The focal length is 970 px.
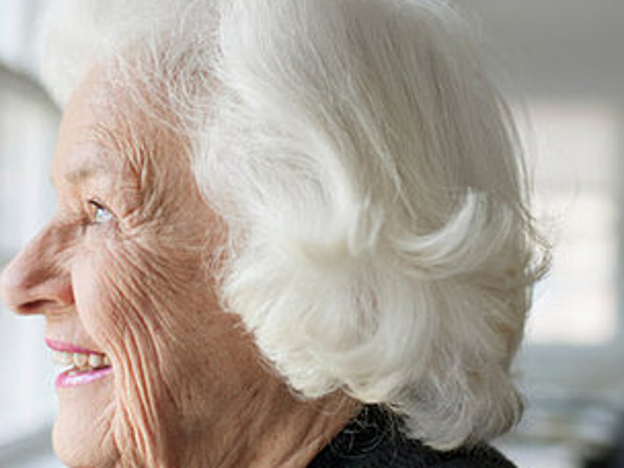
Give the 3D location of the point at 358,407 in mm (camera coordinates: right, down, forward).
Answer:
(41, 154, 866)

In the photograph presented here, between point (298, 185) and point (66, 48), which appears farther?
point (66, 48)

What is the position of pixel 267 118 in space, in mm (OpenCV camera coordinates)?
(-36, -94, 787)

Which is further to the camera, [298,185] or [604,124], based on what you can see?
[604,124]

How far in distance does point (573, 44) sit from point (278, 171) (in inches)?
166

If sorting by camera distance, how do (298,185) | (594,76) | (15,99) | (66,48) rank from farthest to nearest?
(594,76) > (15,99) > (66,48) > (298,185)

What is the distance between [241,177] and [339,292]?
13 cm

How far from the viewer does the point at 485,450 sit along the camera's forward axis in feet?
2.85

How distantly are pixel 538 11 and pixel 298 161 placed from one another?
13.9 ft

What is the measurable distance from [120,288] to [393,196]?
0.82ft

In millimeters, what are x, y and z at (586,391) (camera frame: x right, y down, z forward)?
(1325, 759, 4679)

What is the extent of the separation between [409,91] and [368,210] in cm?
13

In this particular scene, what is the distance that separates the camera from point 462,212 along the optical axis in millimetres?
775

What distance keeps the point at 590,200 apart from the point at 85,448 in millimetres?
4195

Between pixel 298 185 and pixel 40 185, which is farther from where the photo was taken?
pixel 40 185

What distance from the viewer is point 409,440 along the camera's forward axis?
0.84 meters

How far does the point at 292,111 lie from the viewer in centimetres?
78

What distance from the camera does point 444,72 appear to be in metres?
0.85

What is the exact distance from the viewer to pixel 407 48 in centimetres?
84

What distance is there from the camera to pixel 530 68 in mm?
4746

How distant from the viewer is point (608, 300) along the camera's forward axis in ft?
15.5

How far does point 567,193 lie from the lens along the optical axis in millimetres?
4744

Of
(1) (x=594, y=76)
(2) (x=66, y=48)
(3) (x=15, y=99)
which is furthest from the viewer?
(1) (x=594, y=76)
